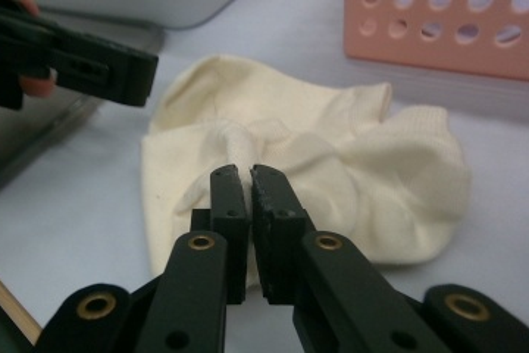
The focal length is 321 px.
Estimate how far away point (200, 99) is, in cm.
16.9
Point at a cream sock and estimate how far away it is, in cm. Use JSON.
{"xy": [321, 168], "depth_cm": 10.4}
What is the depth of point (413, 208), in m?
0.094
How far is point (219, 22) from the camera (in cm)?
26.2
